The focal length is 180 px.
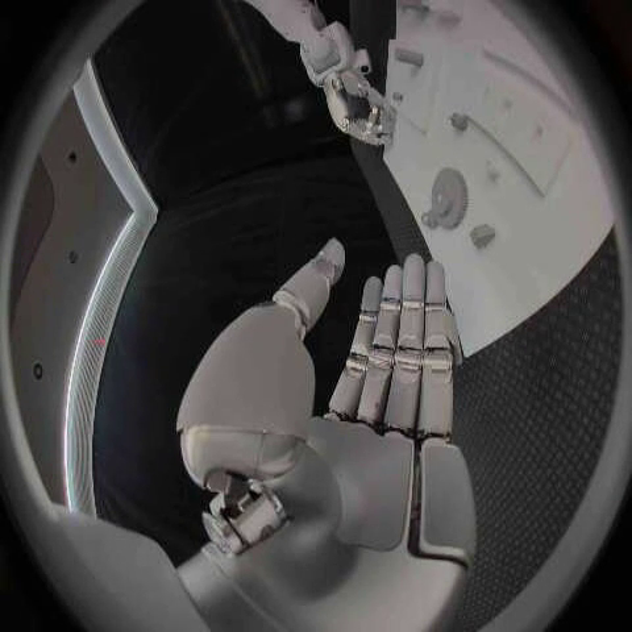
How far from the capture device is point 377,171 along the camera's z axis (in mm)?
343

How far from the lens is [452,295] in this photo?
20.4cm

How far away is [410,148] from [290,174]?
103.9cm

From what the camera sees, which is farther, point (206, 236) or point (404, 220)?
point (206, 236)

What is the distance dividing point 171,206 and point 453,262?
1.721 meters

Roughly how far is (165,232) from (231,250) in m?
0.675

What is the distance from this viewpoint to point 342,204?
0.922 m

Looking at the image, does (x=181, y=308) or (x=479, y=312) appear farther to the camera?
(x=181, y=308)

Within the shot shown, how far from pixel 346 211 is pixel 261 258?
1.592 feet

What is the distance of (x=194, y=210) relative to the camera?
3.249 feet

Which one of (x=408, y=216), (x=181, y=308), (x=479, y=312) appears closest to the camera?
(x=479, y=312)

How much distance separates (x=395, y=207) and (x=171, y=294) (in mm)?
1014

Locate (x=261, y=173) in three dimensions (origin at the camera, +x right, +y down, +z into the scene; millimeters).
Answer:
(-399, -803, 1068)

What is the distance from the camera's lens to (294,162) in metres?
1.096

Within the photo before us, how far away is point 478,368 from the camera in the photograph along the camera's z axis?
0.541ft

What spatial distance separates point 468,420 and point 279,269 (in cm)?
76.8

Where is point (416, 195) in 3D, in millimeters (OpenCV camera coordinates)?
(155, -155, 238)

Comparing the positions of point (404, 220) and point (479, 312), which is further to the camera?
point (404, 220)

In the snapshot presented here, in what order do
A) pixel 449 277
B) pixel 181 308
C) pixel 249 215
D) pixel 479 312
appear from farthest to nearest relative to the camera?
pixel 249 215
pixel 181 308
pixel 449 277
pixel 479 312

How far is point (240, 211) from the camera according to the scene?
0.942 m

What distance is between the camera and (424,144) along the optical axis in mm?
187

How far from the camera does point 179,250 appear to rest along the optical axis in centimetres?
87.0

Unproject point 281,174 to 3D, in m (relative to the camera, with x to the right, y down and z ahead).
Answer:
(-0.251, -0.765, 1.050)
